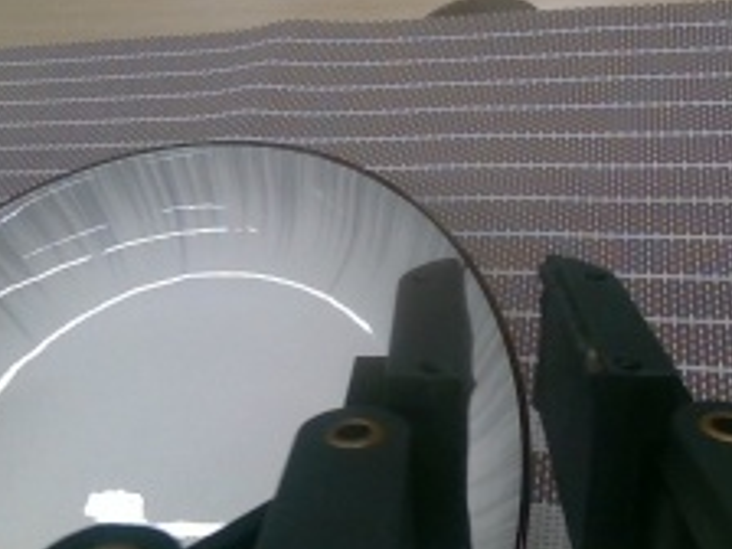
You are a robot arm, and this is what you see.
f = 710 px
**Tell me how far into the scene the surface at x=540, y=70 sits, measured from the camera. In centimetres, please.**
23.6 centimetres

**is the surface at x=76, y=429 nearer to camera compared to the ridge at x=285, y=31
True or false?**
true

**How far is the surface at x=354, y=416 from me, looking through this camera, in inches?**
2.8 inches

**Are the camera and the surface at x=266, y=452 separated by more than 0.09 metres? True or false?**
true

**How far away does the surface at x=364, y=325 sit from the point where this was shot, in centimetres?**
18.6 centimetres

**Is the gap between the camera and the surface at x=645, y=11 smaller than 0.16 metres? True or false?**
false

